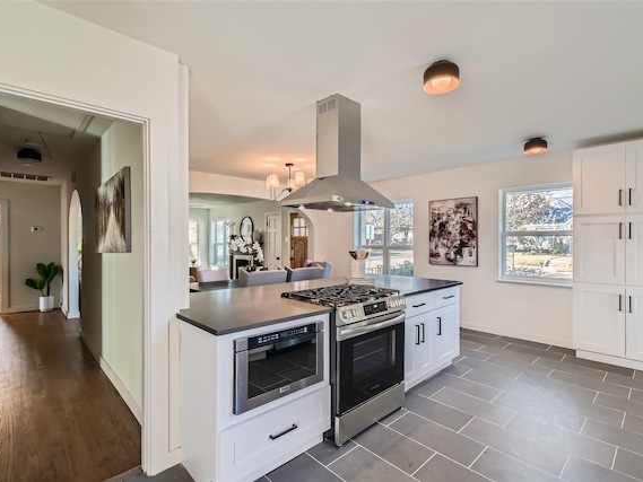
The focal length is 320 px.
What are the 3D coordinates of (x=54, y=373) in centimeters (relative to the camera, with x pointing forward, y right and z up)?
(335, -266, -132)

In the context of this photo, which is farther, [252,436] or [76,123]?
[76,123]

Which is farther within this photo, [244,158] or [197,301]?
[244,158]

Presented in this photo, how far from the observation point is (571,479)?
173 centimetres

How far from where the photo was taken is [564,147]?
146 inches

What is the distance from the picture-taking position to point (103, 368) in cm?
342

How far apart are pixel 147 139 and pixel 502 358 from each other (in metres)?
3.92

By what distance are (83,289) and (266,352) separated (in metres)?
4.06

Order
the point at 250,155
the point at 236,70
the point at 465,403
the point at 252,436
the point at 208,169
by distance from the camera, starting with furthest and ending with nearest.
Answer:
the point at 208,169
the point at 250,155
the point at 465,403
the point at 236,70
the point at 252,436

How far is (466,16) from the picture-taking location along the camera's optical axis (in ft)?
5.15

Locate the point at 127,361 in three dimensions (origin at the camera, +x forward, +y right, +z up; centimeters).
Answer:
(270, -157, -98)

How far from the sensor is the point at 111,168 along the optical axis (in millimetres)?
3007

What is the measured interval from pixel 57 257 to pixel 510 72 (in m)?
7.84

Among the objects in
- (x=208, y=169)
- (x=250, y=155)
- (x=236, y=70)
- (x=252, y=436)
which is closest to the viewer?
(x=252, y=436)

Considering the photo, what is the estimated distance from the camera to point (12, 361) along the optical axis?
3660mm

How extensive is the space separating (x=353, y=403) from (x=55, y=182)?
690 centimetres

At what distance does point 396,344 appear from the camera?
2.47m

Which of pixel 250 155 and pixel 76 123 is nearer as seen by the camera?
pixel 76 123

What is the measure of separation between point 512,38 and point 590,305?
3.11 meters

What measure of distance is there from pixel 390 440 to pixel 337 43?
8.23 ft

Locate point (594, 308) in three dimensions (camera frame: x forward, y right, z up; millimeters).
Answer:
(3360, 2989, -740)

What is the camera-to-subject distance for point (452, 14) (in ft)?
5.11

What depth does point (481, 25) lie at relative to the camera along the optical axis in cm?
164
